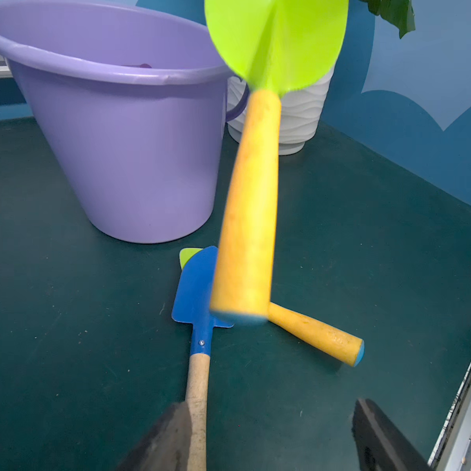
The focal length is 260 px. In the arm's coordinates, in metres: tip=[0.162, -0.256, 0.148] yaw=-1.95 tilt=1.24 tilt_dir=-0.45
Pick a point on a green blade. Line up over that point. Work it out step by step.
Green blade: pixel (260, 31)
Spot straight below the gripper: (237, 461)
Error right in the image ≈ -0.022 m (measured parallel to the ground, though from here the point appears right of the landing spot)
Error up in the image ≈ 0.119 m
Image right, in the arm's axes = (cos(yaw), sin(yaw)) = (cos(-1.95), sin(-1.95)) = (-0.370, -0.929)
Image up, in the arm's axes = (-sin(yaw), cos(yaw)) = (0.929, -0.370)
Move = error right × image right + error up × image up = -0.022 × (-0.370, -0.929) + 0.119 × (0.929, -0.370) = (0.119, -0.024) m
Goal = tip + move = (0.162, -0.256) + (0.119, -0.024) = (0.281, -0.280) m
Distance to move = √(0.119² + (-0.024)²) = 0.121 m
Lined up before the move (within 0.02 m)? 0.121 ≥ 0.02, so no
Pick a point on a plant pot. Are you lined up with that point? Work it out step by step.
Plant pot: pixel (302, 102)
Spot straight below the gripper: (237, 461)
Error right in the image ≈ 0.059 m
Error up in the image ≈ 0.443 m
Image right, in the arm's axes = (cos(yaw), sin(yaw)) = (cos(-1.95), sin(-1.95)) = (-0.370, -0.929)
Image up, in the arm's axes = (-sin(yaw), cos(yaw)) = (0.929, -0.370)
Move = error right × image right + error up × image up = 0.059 × (-0.370, -0.929) + 0.443 × (0.929, -0.370) = (0.390, -0.219) m
Goal = tip + move = (0.162, -0.256) + (0.390, -0.219) = (0.552, -0.475) m
Distance to move = √(0.390² + (-0.219)²) = 0.447 m
Lined up (within 0.02 m)? 0.447 ≥ 0.02, so no
